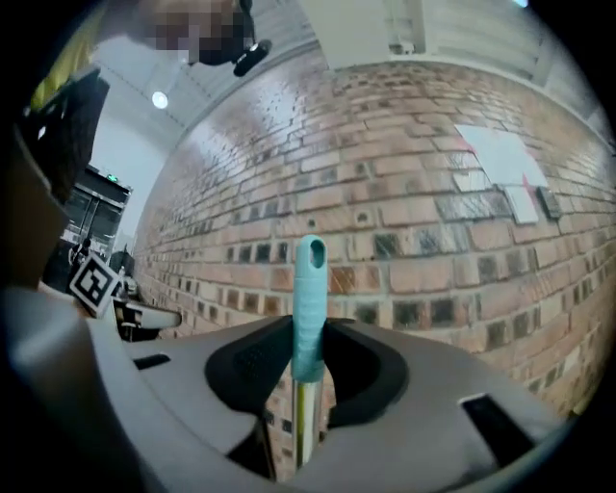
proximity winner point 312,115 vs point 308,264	point 308,264
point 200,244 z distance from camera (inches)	19.6
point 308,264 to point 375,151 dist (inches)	14.1
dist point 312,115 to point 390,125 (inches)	12.1
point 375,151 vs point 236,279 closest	point 375,151
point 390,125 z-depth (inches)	12.2
